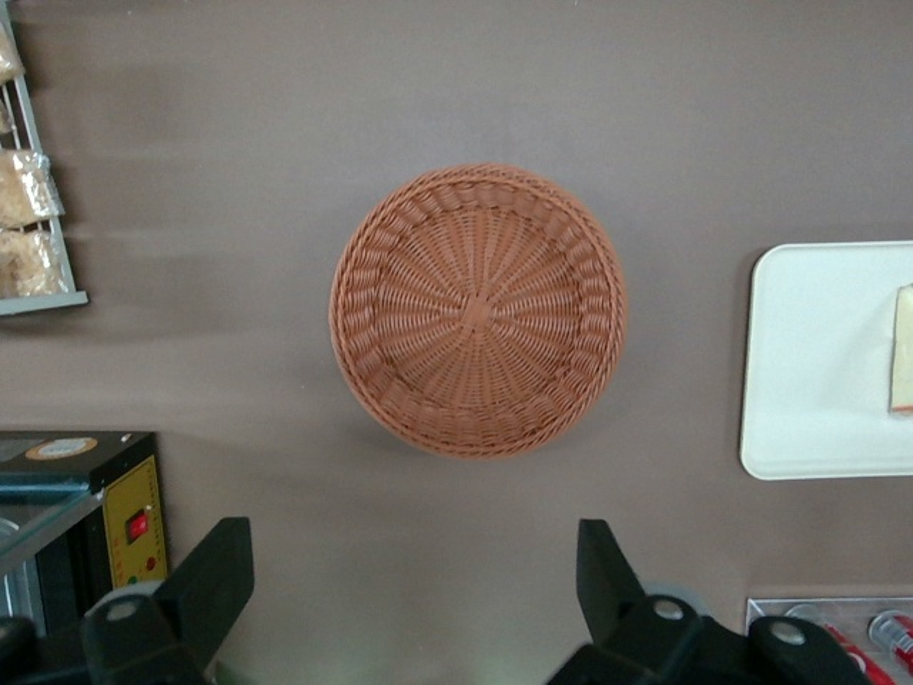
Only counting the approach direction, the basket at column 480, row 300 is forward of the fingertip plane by 433 millimetres.
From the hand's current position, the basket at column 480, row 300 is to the right.
